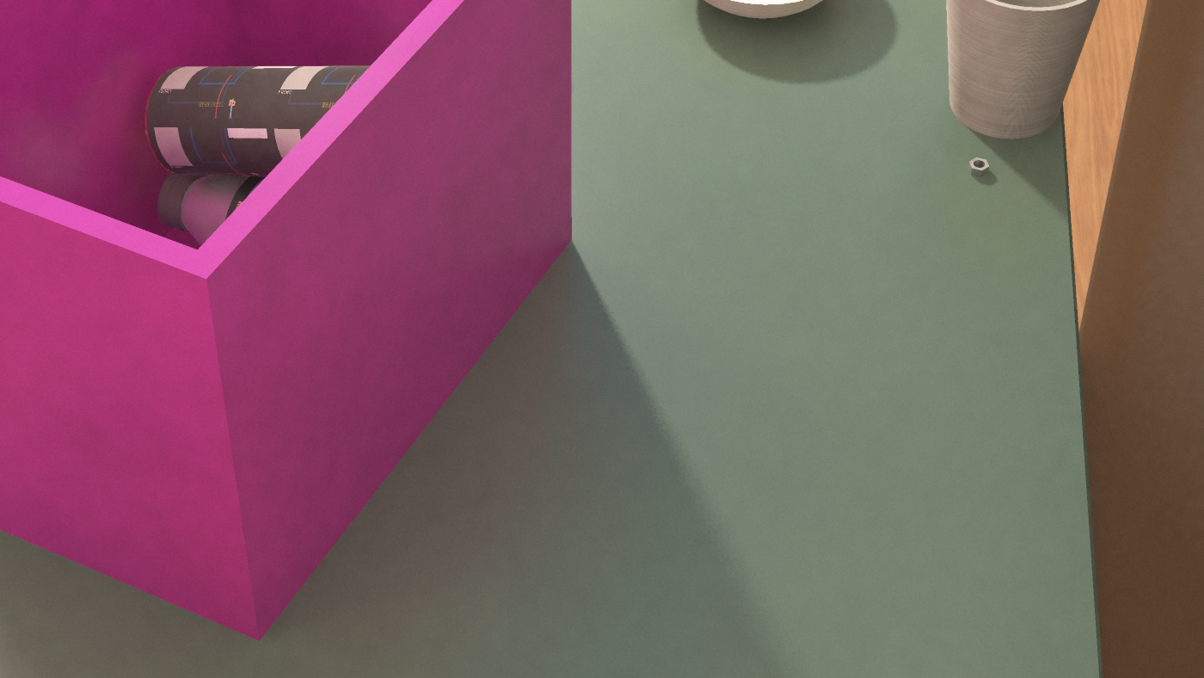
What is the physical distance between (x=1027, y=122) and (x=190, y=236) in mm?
456

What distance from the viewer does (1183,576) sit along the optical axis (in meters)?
1.582

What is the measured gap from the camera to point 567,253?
1252 mm

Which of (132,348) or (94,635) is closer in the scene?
(132,348)

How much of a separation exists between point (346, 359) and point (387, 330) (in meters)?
0.036

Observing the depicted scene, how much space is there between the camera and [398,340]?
1.098 meters

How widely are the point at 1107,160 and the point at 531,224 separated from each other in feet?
4.212

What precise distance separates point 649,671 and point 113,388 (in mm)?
264

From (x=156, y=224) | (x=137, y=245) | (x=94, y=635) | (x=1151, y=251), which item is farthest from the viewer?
(x=1151, y=251)

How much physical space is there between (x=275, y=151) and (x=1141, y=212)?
929mm

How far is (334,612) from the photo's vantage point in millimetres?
1080

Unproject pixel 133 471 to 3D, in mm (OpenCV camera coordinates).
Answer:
(-200, 57, 1026)

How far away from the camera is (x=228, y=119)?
1.138 m

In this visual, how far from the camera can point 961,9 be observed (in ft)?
4.171

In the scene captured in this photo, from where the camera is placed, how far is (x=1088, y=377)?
2.088 meters

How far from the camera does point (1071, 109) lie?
95.20 inches

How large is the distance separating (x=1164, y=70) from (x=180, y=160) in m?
0.899

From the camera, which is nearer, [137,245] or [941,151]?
[137,245]

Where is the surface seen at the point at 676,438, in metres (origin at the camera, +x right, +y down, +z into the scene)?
(0.036, 0.048, 1.158)

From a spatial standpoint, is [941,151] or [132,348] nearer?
[132,348]

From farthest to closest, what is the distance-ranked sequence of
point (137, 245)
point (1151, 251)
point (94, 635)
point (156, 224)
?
1. point (1151, 251)
2. point (156, 224)
3. point (94, 635)
4. point (137, 245)

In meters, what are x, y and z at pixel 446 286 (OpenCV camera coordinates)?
(-0.073, -0.025, 1.128)

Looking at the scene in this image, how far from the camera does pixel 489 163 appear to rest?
112.6cm
